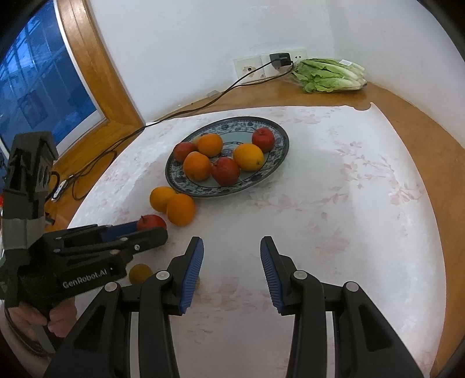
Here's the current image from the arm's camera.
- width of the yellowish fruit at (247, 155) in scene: 3.1 centimeters
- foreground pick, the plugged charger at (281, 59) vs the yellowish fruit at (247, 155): The yellowish fruit
